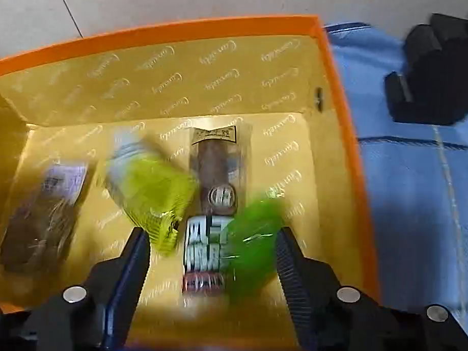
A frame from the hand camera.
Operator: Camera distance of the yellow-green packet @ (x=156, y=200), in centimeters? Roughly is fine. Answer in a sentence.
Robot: The yellow-green packet @ (x=156, y=200) appears at a camera distance of 25 cm.
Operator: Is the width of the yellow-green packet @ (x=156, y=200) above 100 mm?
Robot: no
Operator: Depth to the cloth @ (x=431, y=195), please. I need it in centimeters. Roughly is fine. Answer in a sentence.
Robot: The z-distance from the camera to the cloth @ (x=431, y=195) is 23 cm.
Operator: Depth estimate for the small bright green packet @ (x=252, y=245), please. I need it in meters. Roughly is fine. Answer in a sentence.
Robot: The camera is separated from the small bright green packet @ (x=252, y=245) by 0.22 m.
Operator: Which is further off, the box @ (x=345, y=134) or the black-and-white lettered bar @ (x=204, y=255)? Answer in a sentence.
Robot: Given the box @ (x=345, y=134) and the black-and-white lettered bar @ (x=204, y=255), the farther one from the lens is the black-and-white lettered bar.
